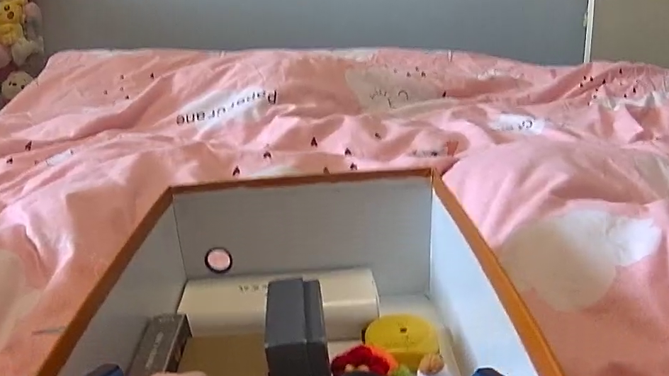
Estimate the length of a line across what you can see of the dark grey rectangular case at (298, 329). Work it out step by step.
Actual size ≈ 3.3 cm
Opposite edges: (264, 333), (324, 327)
Size in the image = √((324 − 264)² + (333 − 327)²) = 60 px
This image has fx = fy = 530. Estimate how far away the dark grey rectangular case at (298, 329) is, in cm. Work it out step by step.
Distance from the camera = focal length × actual size / size in the image = 530 × 3.3 / 60 = 29.1 cm
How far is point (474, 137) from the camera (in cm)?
79.1
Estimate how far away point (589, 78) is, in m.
1.124
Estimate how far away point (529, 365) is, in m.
0.212
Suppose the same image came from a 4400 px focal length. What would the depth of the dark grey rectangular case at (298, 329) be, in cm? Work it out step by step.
Distance from the camera = focal length × actual size / size in the image = 4400 × 3.3 / 60 = 242.0 cm
